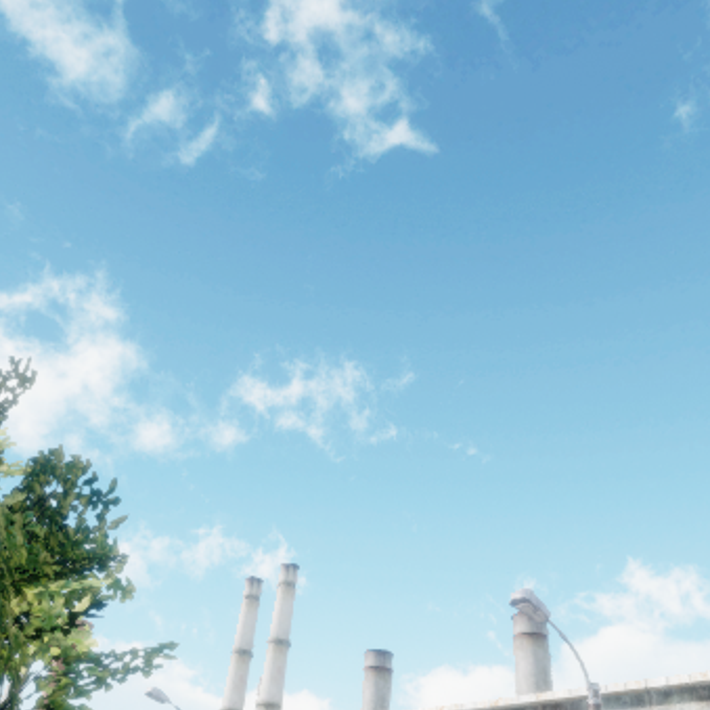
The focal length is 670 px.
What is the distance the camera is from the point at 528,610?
13200 mm

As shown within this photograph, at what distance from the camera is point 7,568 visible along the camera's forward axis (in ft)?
16.5

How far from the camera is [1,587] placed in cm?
515

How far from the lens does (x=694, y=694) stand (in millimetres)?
16011

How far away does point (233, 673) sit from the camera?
68108 millimetres

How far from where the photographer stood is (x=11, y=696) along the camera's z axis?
441 cm
